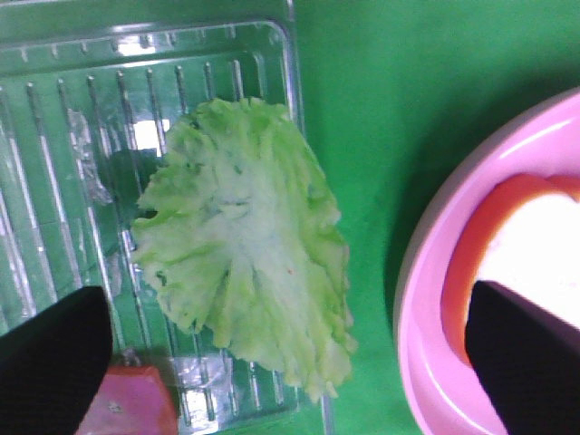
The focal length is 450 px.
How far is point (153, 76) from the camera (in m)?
0.175
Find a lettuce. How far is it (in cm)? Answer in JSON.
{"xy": [242, 251], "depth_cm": 17.9}
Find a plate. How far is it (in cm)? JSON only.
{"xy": [538, 144], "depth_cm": 19.6}
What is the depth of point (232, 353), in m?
0.206
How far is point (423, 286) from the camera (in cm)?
20.1
